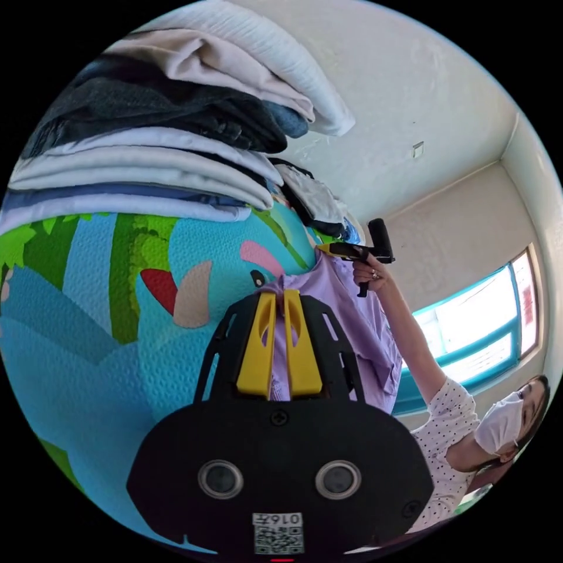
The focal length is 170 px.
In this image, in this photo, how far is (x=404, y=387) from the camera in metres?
1.61

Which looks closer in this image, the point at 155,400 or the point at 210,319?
the point at 155,400

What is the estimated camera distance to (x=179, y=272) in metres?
0.14

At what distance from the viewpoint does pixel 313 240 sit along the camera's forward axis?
43.8 centimetres

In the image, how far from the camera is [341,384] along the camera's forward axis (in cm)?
6.0

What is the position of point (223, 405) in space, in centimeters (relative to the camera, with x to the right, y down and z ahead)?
(-2.1, 4.3, 4.8)

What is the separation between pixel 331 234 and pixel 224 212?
0.44 m

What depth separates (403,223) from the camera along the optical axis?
1498mm

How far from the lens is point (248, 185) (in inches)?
5.84

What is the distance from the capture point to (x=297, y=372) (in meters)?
0.07

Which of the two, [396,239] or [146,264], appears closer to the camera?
[146,264]

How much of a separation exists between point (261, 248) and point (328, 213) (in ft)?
1.17

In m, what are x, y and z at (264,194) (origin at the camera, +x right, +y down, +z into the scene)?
(-0.021, -0.104, 0.169)

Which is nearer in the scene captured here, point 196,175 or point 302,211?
point 196,175

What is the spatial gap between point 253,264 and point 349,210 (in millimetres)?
1242

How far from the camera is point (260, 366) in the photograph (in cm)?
6.9

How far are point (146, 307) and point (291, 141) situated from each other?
2.230 feet
